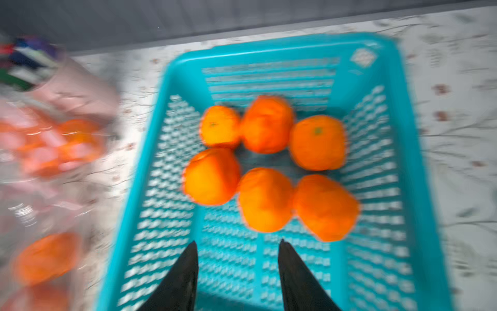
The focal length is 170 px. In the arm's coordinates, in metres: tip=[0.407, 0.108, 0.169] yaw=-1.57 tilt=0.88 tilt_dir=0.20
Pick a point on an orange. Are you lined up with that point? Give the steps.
Orange: at (266, 188)
Where the gripper would land if lowered vertically: (267, 239)
Offset right in the image ≈ 0.007 m
Offset up in the image ≈ 0.051 m
Image right, in the arm's axes = (cos(yaw), sin(yaw)) = (cos(-1.57), sin(-1.57)) = (0.001, -1.000)
Image up, in the arm's axes = (-sin(yaw), cos(yaw)) = (1.000, 0.001)
Move = offset right × image right + offset up × image up = 0.007 × (0.001, -1.000) + 0.051 × (1.000, 0.001) = (0.051, -0.007) m
Target = tip + move = (0.407, 0.108) + (0.051, -0.007) = (0.458, 0.101) m
Distance to move = √(0.051² + (-0.007)²) = 0.051 m
Lined up (within 0.02 m)? 0.051 ≥ 0.02, so no
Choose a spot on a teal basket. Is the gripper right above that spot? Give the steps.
Teal basket: at (339, 76)
Where the gripper would land if lowered vertically: (267, 239)
Offset right in the image ≈ 0.104 m
Offset up in the image ≈ 0.179 m
Image right, in the arm's axes = (cos(yaw), sin(yaw)) = (cos(-1.57), sin(-1.57)) = (0.001, -1.000)
Image up, in the arm's axes = (-sin(yaw), cos(yaw)) = (1.000, 0.001)
Move = offset right × image right + offset up × image up = 0.104 × (0.001, -1.000) + 0.179 × (1.000, 0.001) = (0.179, -0.104) m
Target = tip + move = (0.407, 0.108) + (0.179, -0.104) = (0.586, 0.004) m
Distance to move = √(0.179² + (-0.104)²) = 0.207 m
Lined up (within 0.02 m)? 0.207 ≥ 0.02, so no
